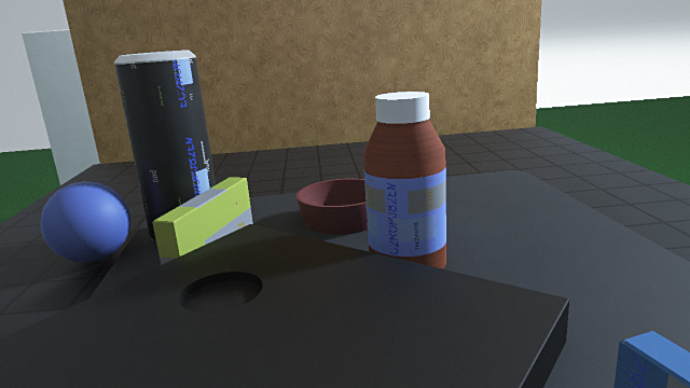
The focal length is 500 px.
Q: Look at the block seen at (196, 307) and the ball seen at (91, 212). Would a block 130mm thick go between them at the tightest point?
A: No
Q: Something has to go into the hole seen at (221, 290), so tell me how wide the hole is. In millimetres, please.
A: 41
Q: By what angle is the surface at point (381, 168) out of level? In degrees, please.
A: 90
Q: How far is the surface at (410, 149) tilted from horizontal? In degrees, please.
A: 62
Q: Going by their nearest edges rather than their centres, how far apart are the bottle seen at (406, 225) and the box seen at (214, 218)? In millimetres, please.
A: 104
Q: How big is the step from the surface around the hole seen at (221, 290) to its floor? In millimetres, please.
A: 5
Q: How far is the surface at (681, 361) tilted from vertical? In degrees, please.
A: 90
